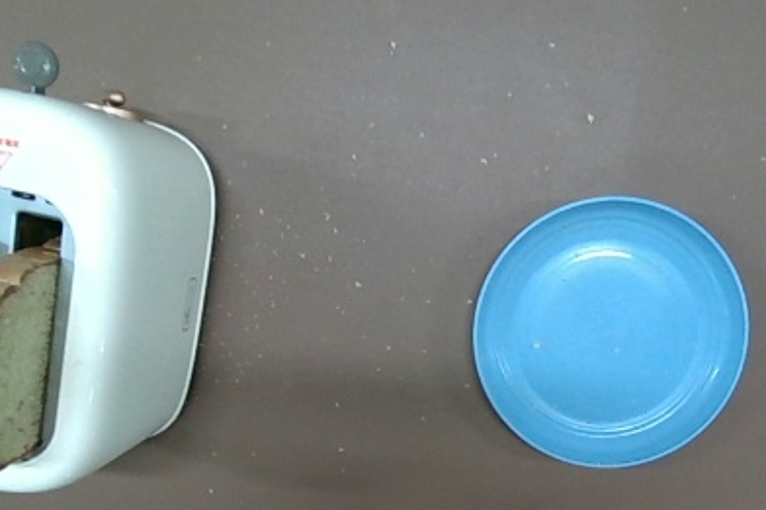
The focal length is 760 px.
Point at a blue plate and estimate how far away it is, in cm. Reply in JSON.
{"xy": [612, 315], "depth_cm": 56.2}
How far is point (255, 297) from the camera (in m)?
0.567
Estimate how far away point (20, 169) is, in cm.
39.3
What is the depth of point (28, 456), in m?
0.425
